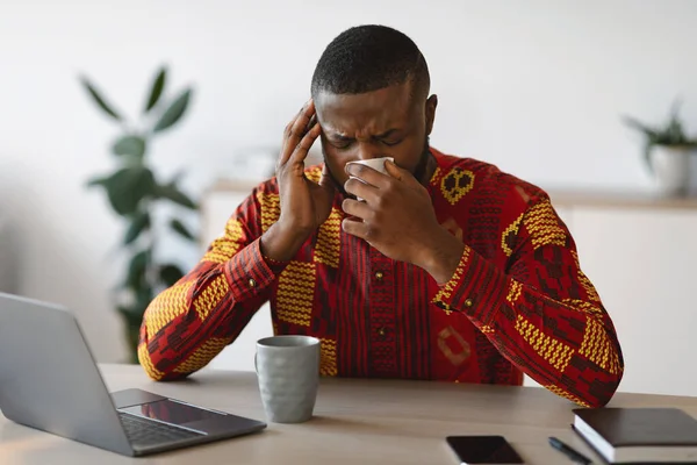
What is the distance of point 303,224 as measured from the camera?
1.50 meters

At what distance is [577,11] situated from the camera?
3.09m

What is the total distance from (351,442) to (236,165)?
221 cm

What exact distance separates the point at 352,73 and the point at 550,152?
1.81m

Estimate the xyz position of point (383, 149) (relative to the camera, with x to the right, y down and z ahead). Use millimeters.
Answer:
(56, -131, 1465)

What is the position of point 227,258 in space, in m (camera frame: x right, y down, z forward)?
(-0.22, 0.05, 1.66)

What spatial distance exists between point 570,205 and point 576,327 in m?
1.48

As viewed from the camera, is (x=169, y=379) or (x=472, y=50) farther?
(x=472, y=50)

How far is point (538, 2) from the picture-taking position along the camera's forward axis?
3.11 meters

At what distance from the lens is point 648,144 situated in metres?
3.00

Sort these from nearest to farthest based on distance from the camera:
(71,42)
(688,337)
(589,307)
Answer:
(589,307) < (688,337) < (71,42)

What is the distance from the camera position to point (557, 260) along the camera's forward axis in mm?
1533

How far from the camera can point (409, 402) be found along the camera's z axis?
4.50 feet

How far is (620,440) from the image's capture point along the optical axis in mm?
1094

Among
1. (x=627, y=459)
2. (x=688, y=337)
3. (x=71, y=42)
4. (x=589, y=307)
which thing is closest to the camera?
(x=627, y=459)

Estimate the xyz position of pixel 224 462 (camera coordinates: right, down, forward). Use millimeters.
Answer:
(-147, 273, 1105)

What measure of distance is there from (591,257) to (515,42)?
792mm

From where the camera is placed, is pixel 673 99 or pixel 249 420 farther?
pixel 673 99

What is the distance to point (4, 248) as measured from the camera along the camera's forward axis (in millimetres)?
3518

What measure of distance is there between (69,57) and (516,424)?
2.64 m

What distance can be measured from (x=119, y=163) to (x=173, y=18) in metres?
0.55

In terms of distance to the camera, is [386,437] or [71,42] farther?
[71,42]

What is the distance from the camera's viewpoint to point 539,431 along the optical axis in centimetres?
124
